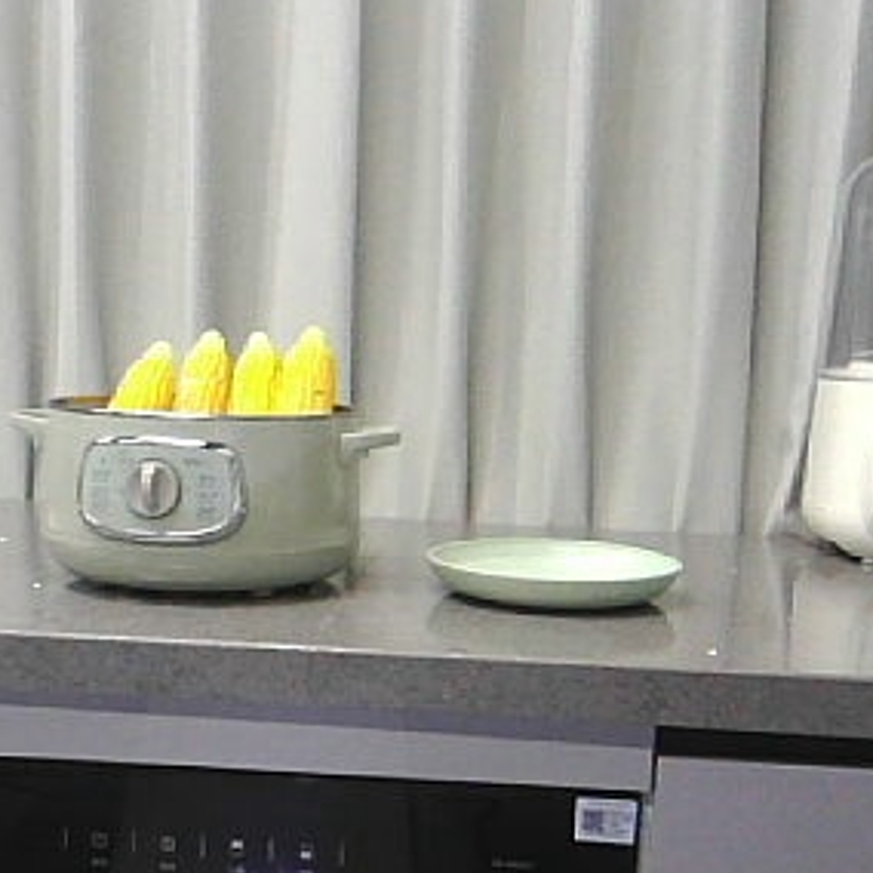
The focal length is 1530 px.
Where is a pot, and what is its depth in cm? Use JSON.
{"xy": [155, 502], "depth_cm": 112.9}
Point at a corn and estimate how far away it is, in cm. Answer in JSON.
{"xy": [149, 388], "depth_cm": 124.4}
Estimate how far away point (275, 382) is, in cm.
124.9
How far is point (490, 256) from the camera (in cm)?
158.7
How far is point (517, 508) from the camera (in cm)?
163.1
